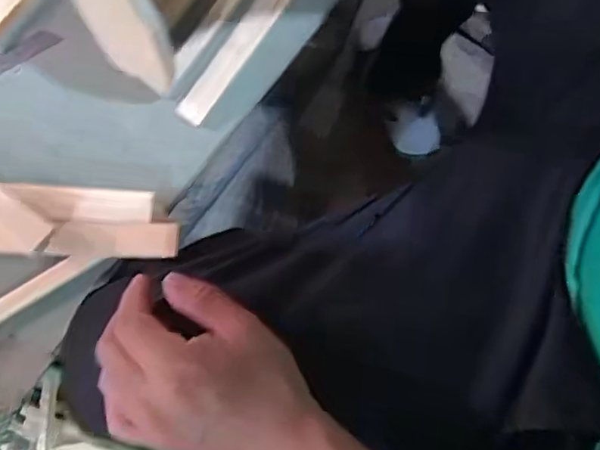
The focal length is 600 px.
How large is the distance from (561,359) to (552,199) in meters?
0.110

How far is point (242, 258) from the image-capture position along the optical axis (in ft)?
1.471

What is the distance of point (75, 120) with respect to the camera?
0.472 metres

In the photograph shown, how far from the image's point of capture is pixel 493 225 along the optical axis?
17.73 inches

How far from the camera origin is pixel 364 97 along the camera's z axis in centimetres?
98.3

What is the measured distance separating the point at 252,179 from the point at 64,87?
1.577 ft

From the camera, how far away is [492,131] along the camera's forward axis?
18.92 inches

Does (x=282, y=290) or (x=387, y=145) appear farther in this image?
(x=387, y=145)

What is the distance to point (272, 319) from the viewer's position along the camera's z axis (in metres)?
0.424

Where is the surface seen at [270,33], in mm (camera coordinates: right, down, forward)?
(-25, -163, 494)

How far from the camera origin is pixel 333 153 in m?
0.990

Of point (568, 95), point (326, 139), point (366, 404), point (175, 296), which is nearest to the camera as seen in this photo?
point (175, 296)

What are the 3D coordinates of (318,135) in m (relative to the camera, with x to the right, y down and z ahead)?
(0.028, -0.148, 0.976)

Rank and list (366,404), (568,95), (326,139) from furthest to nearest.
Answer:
(326,139) > (568,95) > (366,404)

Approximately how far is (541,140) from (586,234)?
0.092 m

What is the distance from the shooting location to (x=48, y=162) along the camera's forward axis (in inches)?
18.28

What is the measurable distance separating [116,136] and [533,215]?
1.062 ft

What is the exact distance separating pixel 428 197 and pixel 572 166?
10.1 cm

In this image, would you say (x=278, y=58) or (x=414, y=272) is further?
(x=278, y=58)

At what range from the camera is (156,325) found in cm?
34.7

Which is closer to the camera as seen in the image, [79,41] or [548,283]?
[548,283]

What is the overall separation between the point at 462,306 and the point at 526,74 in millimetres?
195

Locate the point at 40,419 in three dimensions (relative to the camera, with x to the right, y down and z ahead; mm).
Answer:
(-365, 271, 840)
